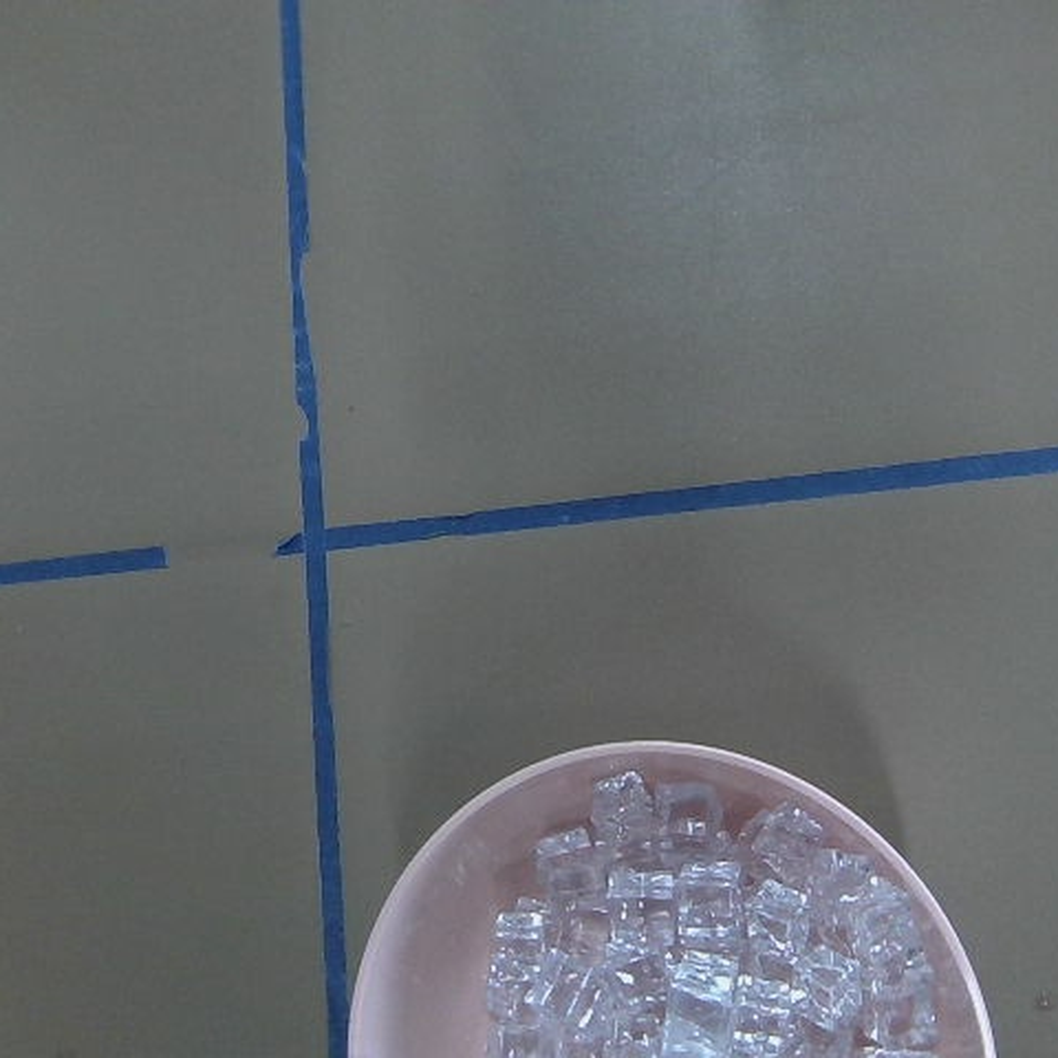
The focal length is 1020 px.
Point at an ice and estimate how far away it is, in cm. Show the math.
Pixel: (704, 979)
Edges: (669, 1003), (732, 1009)
Size in the image = √((732 - 669)² + (1009 - 1003)²) = 63 px
Real size ≈ 2.3 cm
Distance = focal length · real size / size in the image = 1020 · 2.3 / 63 = 37.2 cm
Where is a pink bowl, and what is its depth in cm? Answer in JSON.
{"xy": [419, 997], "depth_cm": 36.3}
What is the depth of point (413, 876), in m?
0.335
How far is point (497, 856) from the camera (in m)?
0.380
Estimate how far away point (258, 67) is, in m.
0.483
